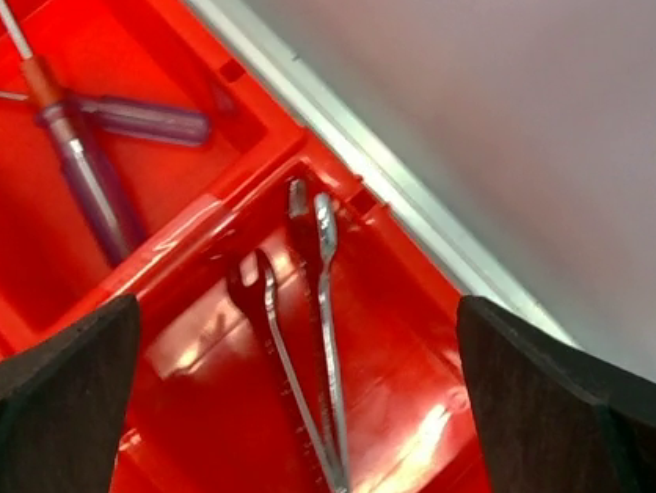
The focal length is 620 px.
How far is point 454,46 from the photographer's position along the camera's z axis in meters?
0.21

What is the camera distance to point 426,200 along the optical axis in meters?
0.31

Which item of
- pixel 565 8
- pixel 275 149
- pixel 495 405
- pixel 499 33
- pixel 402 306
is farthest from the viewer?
pixel 402 306

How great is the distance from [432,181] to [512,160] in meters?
0.07

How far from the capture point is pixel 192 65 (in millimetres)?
228

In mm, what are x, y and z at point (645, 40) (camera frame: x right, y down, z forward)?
(77, -50, 150)

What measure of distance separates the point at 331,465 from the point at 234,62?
0.532 feet

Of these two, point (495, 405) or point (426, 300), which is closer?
point (495, 405)

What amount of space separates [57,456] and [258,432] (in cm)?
18.0

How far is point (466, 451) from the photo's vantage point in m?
0.28

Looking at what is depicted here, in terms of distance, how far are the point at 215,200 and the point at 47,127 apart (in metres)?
0.10

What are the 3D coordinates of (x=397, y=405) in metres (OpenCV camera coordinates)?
(0.031, 0.071, 0.279)

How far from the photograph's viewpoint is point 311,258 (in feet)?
0.78

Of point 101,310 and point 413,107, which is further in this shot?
point 413,107

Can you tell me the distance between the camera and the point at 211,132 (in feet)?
0.92

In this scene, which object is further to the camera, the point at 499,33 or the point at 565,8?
the point at 499,33

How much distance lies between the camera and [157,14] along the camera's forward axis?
0.22 m

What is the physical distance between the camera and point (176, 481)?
0.20 metres

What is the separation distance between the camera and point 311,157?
0.22 metres

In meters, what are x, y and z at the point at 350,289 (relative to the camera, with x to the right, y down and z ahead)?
(0.010, 0.019, 0.283)

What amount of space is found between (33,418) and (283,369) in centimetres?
18.5

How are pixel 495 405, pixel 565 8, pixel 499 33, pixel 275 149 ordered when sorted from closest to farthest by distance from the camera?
pixel 495 405, pixel 565 8, pixel 499 33, pixel 275 149

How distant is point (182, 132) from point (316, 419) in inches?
5.53
